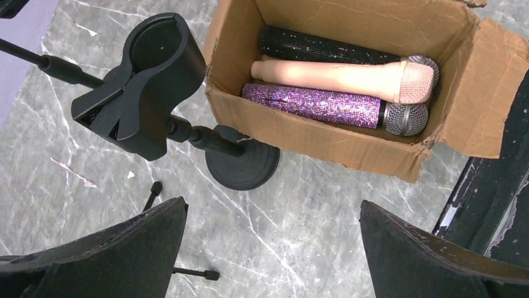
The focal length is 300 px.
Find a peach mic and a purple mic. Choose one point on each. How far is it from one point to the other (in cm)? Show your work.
Peach mic: pixel (397, 81), depth ≈ 32.7 cm
Purple mic: pixel (360, 110), depth ≈ 37.3 cm
Difference in the image plane ≈ 3.7 cm
Depth difference = 37.3 − 32.7 = 4.6 cm
Total distance = √(difference in the image plane² + depth difference²) = √(3.7² + 4.6²) = 5.9 cm
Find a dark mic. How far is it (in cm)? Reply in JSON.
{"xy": [284, 43], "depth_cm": 41.0}
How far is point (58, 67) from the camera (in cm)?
34.7
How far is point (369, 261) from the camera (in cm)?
13.2
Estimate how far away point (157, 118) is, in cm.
20.4
